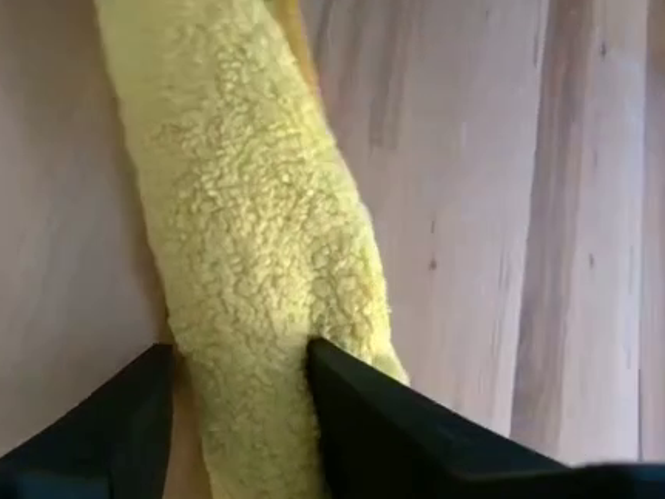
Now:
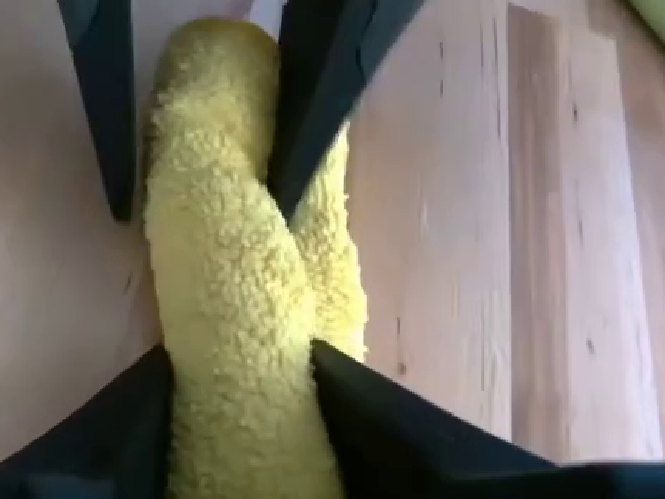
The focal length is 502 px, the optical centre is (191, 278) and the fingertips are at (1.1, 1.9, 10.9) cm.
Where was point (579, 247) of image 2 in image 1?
[592, 175]
